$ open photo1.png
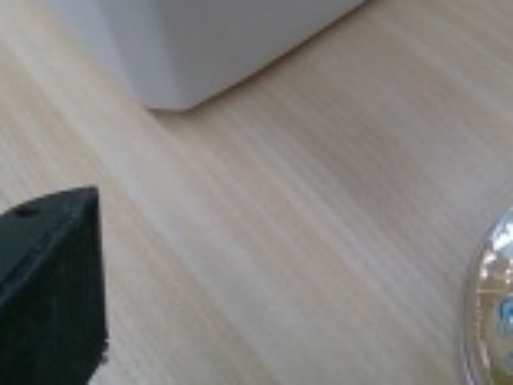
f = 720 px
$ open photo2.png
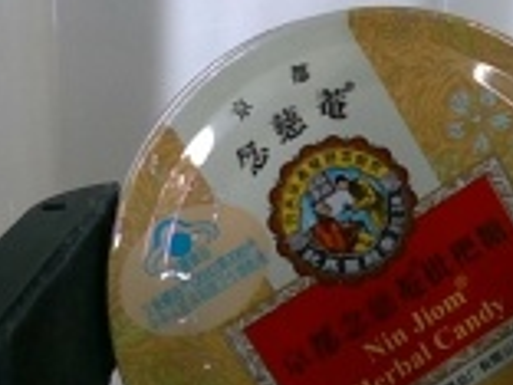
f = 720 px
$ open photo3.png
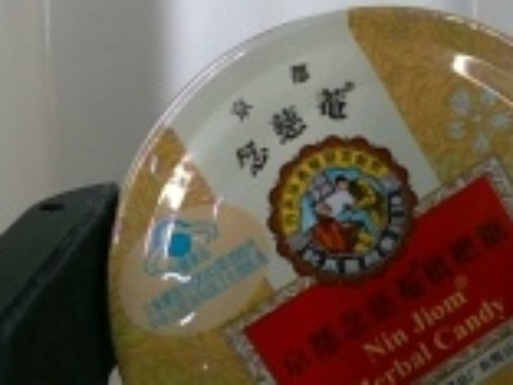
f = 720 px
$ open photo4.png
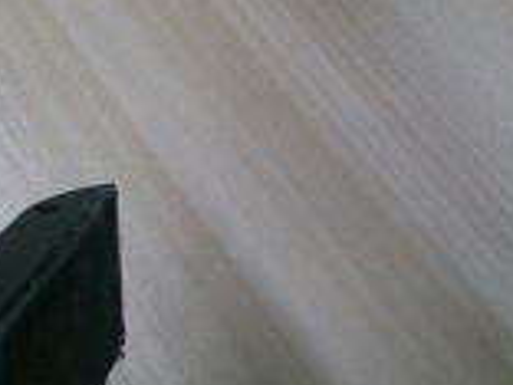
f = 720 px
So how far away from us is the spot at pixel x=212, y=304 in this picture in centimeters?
13.1 cm

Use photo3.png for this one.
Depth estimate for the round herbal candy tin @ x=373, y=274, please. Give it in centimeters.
8.2 cm

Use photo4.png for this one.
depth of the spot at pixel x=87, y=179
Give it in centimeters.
14.0 cm

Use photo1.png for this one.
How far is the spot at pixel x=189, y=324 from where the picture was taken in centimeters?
15.5 cm

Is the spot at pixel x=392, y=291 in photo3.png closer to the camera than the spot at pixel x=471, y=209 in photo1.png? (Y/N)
Y

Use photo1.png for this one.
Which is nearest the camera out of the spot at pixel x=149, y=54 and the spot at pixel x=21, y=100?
the spot at pixel x=149, y=54

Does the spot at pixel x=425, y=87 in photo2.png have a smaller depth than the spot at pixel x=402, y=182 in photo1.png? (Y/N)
Y

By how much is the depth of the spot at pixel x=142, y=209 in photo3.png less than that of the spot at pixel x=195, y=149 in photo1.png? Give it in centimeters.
9.2 cm

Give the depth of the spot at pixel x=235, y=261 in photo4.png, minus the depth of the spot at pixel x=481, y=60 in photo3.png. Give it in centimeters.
5.3 cm

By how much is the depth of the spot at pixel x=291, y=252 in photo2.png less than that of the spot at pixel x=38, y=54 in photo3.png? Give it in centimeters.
10.6 cm

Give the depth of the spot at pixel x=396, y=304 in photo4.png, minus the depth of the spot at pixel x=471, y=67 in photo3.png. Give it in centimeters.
4.8 cm

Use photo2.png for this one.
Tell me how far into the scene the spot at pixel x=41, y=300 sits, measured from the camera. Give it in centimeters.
7.3 cm

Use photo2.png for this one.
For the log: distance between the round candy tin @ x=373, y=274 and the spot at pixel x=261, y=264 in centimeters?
1.3 cm

